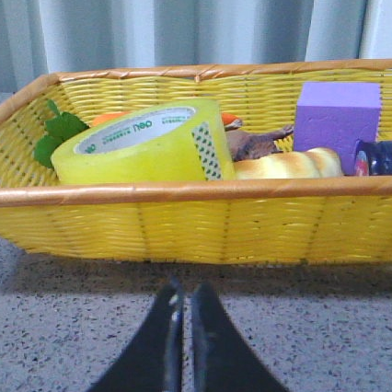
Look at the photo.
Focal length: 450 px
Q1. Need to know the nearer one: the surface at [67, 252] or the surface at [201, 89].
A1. the surface at [67, 252]

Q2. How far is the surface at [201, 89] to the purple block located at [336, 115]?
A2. roughly 15.9 cm

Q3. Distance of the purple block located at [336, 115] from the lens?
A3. roughly 35.3 cm

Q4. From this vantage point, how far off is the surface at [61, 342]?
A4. roughly 21.7 cm

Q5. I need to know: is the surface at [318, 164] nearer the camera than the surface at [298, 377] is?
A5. nope

